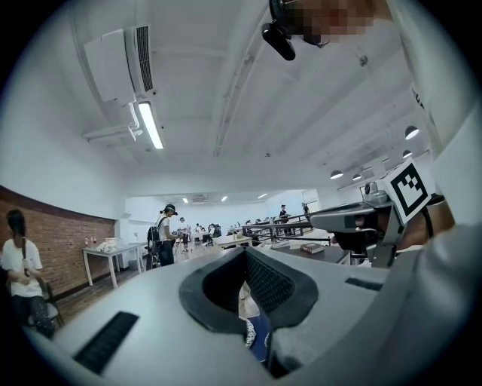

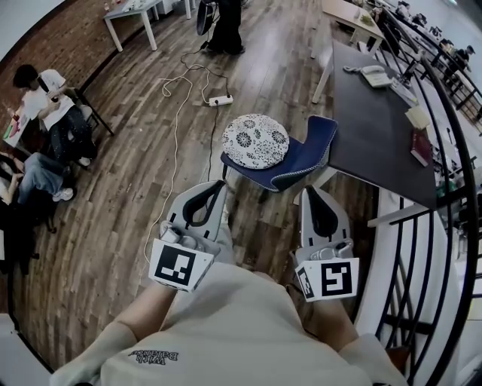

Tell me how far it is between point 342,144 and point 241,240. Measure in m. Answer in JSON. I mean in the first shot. {"estimate_m": 5.84}
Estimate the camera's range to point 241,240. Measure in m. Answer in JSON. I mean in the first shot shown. {"estimate_m": 2.54}
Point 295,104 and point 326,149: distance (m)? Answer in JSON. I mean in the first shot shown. {"estimate_m": 3.17}
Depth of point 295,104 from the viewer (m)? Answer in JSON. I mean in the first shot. {"estimate_m": 2.37}
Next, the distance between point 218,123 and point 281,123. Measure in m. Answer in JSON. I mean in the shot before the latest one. {"estimate_m": 1.83}
